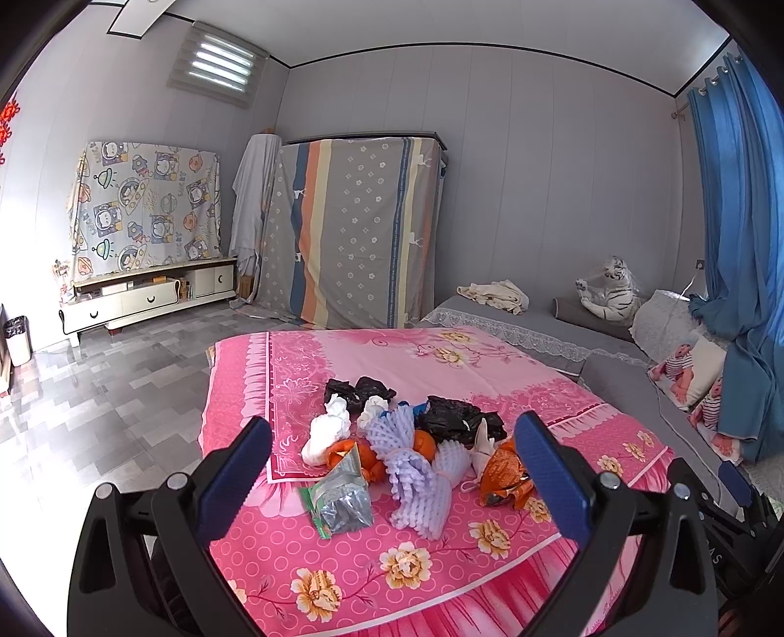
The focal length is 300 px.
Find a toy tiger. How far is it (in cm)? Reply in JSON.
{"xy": [622, 302], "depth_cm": 184.4}
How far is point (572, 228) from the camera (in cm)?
206.4
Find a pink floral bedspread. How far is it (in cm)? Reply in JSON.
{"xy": [485, 578], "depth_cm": 18.9}
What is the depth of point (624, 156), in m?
1.69
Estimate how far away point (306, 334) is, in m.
0.72
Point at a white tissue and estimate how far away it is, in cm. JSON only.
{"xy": [330, 428], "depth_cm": 31.9}
